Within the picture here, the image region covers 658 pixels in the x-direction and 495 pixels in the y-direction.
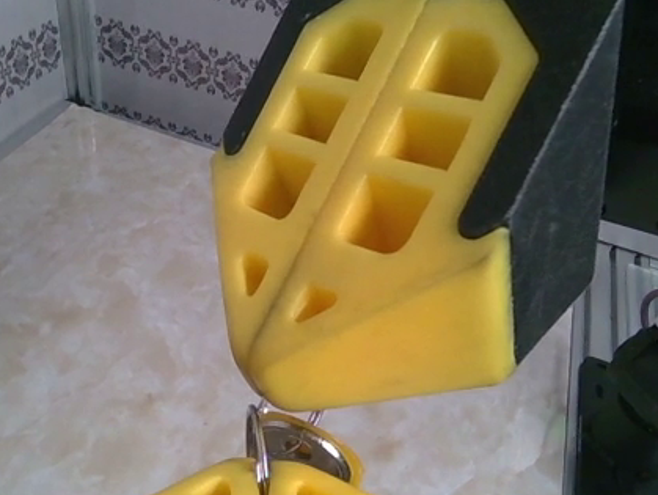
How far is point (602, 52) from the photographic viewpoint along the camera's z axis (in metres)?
0.082

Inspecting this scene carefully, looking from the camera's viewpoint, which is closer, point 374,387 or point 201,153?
point 374,387

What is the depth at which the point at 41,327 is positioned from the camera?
56.8 cm

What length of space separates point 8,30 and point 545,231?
836 millimetres

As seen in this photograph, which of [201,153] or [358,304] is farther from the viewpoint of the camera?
[201,153]

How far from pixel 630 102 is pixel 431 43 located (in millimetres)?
48

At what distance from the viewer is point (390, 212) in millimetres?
90

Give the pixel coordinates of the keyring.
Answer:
(259, 440)

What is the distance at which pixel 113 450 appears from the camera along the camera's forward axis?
49.2 centimetres

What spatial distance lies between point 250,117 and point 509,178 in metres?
0.044

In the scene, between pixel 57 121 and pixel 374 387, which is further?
pixel 57 121

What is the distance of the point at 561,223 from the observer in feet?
0.307

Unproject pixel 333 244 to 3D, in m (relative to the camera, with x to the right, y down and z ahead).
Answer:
(0.000, 0.000, 0.087)

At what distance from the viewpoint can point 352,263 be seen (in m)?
0.085

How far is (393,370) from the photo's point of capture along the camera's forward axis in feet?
0.297

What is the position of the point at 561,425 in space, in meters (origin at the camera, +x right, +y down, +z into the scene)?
(0.217, 0.167, 0.598)

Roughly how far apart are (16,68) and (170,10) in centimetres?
21.9

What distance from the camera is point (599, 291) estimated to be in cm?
75.1
